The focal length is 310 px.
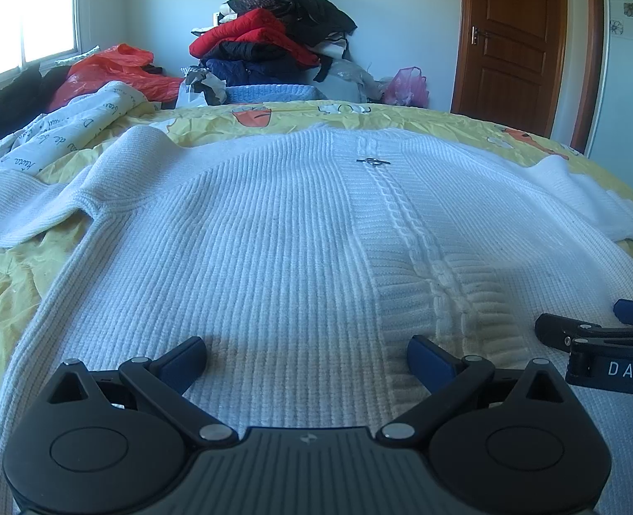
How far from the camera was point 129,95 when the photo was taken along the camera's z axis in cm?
49.8

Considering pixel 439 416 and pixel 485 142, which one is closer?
pixel 439 416

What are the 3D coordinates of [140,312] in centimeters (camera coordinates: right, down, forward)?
(-9.7, 2.9, 15.2)

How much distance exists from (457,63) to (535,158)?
76.25 inches

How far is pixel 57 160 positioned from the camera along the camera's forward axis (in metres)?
0.324

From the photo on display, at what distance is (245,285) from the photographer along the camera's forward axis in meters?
0.172

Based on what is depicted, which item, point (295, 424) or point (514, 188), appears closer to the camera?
point (295, 424)

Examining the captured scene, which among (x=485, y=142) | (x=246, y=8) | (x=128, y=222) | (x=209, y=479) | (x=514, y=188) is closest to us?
(x=209, y=479)

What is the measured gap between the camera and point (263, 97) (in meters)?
0.746

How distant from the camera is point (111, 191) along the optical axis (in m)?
0.218

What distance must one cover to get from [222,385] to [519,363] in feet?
0.484

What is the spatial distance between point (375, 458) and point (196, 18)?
2722mm

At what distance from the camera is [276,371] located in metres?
0.132

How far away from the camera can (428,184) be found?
0.292 m

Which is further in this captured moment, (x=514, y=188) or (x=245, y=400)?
(x=514, y=188)

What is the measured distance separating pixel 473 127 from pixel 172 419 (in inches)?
26.44

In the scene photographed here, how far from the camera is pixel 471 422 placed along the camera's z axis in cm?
5.6

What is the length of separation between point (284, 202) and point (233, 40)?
1.587 meters

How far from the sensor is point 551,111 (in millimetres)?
1760

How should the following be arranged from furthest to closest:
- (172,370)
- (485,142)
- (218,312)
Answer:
(485,142)
(218,312)
(172,370)

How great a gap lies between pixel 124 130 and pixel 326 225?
474 millimetres

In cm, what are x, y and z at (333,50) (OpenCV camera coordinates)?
(10.9, -120.4, 153.6)

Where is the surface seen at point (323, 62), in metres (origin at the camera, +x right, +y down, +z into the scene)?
(0.048, -1.128, 1.568)
